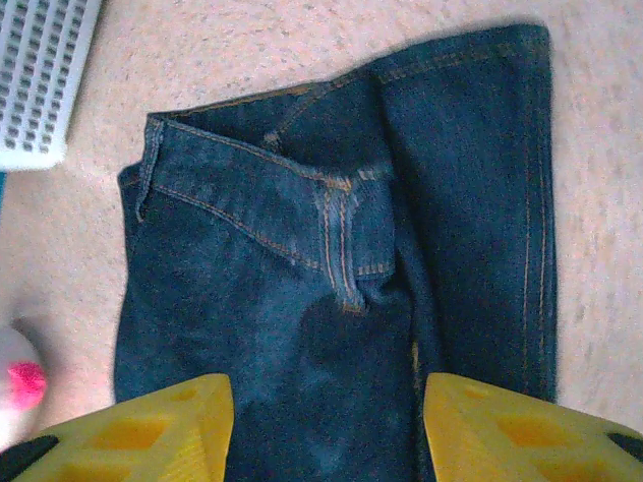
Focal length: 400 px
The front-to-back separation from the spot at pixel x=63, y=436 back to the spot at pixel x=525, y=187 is 3.5 inches.
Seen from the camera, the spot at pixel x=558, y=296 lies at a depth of 6.0 inches.
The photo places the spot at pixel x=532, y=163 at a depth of 6.1 inches.
